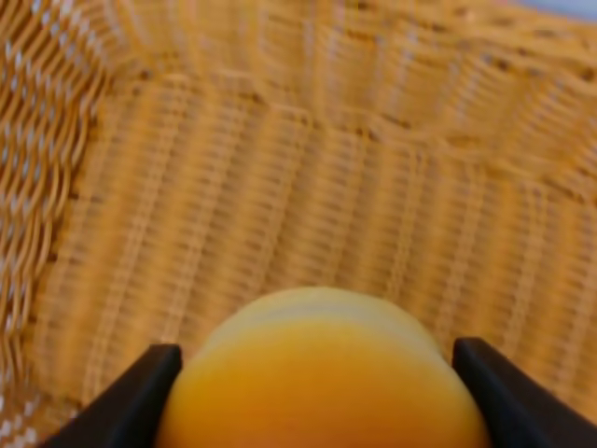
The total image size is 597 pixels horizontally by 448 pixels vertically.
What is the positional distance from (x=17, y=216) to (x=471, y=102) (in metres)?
0.164

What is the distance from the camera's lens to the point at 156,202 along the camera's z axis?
0.698ft

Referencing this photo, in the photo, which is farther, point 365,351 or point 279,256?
point 279,256

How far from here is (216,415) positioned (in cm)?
8.6

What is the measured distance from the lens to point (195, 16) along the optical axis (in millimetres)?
197

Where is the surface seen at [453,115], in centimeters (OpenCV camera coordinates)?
(5.6, -4.1, 20.4)

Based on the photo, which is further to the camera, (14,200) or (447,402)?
(14,200)

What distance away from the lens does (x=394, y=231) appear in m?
0.211

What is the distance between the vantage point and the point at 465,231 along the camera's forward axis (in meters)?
0.211

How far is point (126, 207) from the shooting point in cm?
21.2

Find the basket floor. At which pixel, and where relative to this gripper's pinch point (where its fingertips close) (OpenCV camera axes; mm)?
(280, 187), offset (-11, -46, 94)

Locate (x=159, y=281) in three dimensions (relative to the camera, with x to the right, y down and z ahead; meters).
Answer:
(-0.051, 0.020, 0.209)

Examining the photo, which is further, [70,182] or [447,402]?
[70,182]

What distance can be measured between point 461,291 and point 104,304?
0.429ft

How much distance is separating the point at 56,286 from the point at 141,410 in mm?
132

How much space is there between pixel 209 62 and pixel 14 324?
11.9 centimetres

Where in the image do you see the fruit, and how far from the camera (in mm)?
(322, 373), 85 mm

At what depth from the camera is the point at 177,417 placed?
9.2 centimetres

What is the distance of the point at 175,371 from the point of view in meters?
0.110
